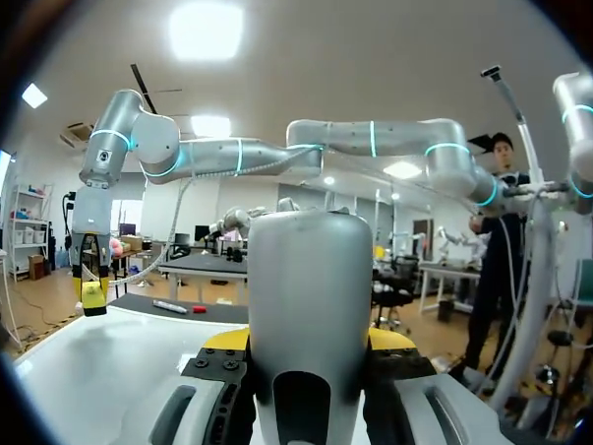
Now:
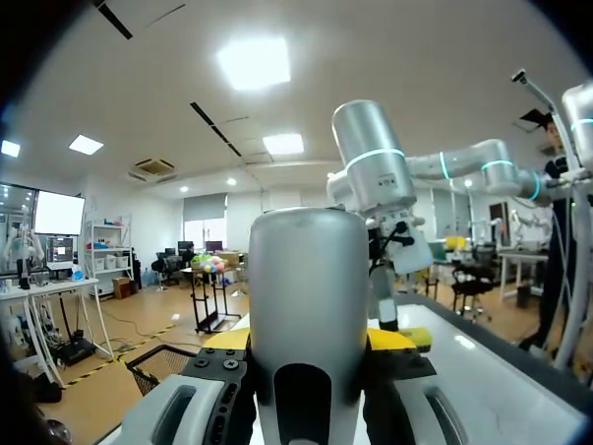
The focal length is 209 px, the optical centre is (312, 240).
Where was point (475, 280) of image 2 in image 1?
[393, 291]
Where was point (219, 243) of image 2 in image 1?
[133, 227]
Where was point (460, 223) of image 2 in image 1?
[381, 234]
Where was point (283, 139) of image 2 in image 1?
[211, 121]
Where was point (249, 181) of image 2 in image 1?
hidden
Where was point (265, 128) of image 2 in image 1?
[195, 105]
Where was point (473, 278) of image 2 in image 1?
[391, 289]
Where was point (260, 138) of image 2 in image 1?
[188, 116]
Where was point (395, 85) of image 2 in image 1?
[342, 81]
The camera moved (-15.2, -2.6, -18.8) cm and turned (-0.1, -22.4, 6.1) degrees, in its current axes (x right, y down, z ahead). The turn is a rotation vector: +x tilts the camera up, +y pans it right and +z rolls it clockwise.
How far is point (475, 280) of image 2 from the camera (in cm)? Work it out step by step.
Same point in image 1: (393, 291)
Lens distortion: too large to triangulate
Estimated depth ≈ 192.4 cm
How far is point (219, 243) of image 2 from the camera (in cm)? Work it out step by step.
Same point in image 1: (133, 227)
Lens distortion: too large to triangulate
Estimated depth ≈ 484.8 cm
